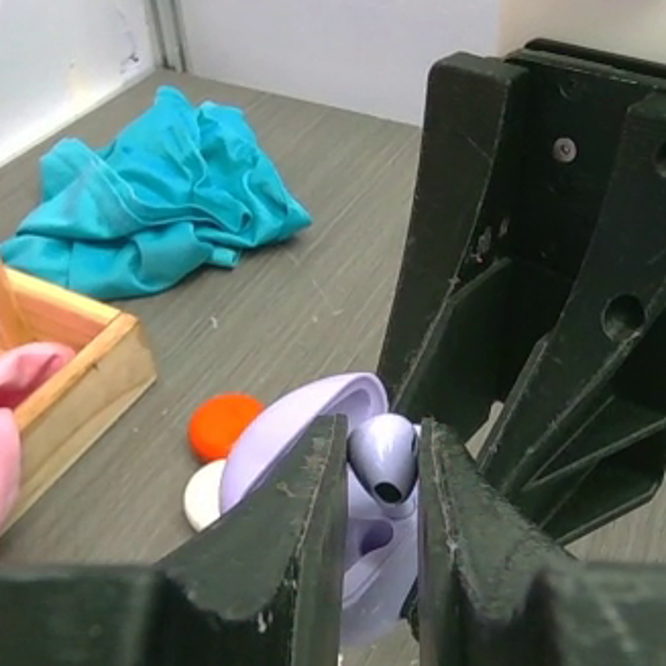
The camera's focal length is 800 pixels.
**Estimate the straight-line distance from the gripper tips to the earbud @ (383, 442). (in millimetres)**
5 mm

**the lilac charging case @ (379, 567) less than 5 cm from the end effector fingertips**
yes

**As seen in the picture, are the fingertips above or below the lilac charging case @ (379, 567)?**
above

